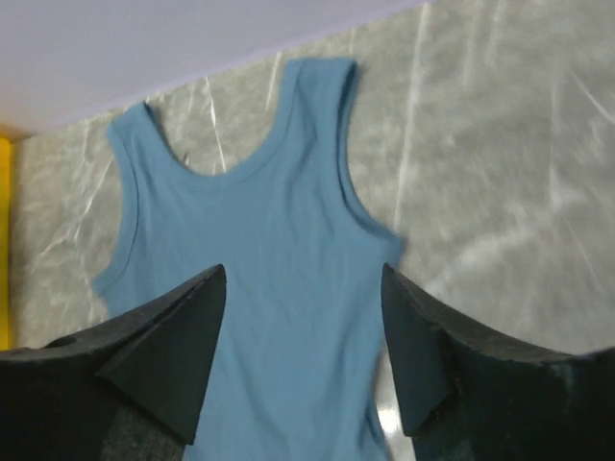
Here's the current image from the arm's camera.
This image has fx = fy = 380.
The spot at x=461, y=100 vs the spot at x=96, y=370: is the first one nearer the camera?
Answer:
nope
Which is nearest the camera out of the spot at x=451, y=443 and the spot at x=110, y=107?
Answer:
the spot at x=451, y=443
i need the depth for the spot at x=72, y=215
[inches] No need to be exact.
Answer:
around 19 inches
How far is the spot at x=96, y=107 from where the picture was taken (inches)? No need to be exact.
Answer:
around 19 inches
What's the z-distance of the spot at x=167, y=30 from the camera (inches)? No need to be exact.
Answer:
around 14 inches
